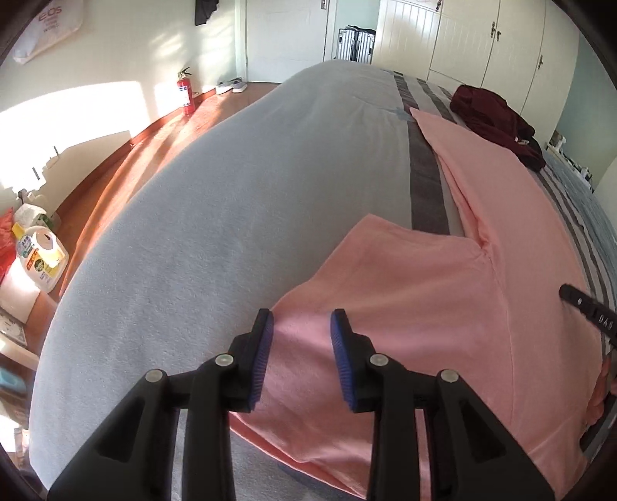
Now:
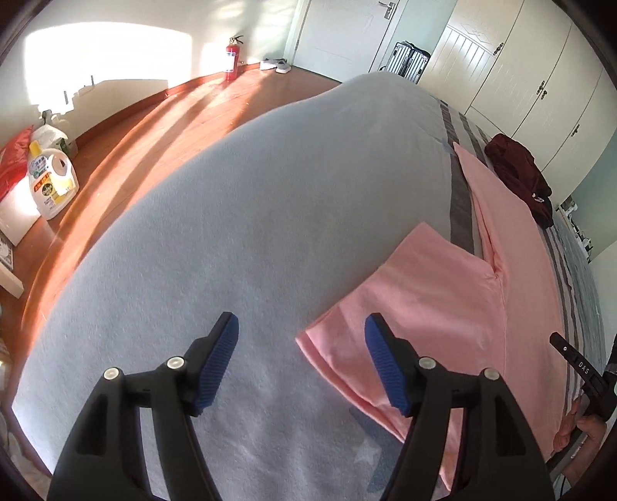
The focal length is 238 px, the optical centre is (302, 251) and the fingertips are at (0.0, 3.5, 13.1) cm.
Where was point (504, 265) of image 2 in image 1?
[491, 231]
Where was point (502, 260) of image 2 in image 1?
[488, 226]
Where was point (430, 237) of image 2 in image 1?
[378, 231]
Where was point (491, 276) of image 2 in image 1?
[477, 253]
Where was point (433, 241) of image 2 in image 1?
[383, 234]
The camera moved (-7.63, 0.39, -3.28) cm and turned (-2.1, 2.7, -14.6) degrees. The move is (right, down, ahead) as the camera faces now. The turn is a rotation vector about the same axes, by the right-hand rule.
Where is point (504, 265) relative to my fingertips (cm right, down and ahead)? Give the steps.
In image 1: (491, 231)
Lens distortion: too large to triangulate
Depth by eye ≈ 21.0 cm
Right of the camera ≈ 24.6 cm
Down from the camera ≈ 1.7 cm
Offset = (right, down, depth) - fingertips = (24.6, 1.7, 21.0) - (0.0, 3.5, 13.1) = (24.6, -1.8, 7.9) cm
Is that point where the fingertips would close? no
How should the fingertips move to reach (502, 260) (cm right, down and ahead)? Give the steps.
In image 1: (488, 226)
Lens distortion: too large to triangulate
Depth by eye ≈ 21.4 cm
Right of the camera ≈ 24.6 cm
Down from the camera ≈ 1.1 cm
Offset = (right, down, depth) - fingertips = (24.6, 1.1, 21.4) - (0.0, 3.5, 13.1) = (24.6, -2.4, 8.3) cm
Is that point where the fingertips would close? no
